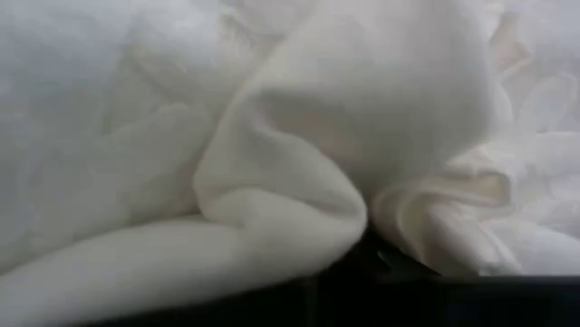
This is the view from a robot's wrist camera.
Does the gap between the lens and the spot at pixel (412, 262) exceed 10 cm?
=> No.
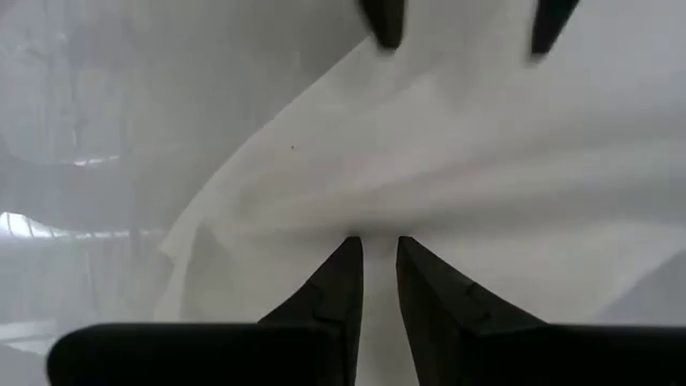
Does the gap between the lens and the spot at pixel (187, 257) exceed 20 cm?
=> No.
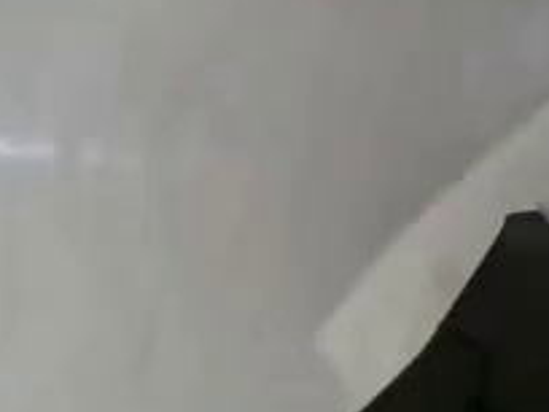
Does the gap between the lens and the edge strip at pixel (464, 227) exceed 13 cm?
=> Yes.
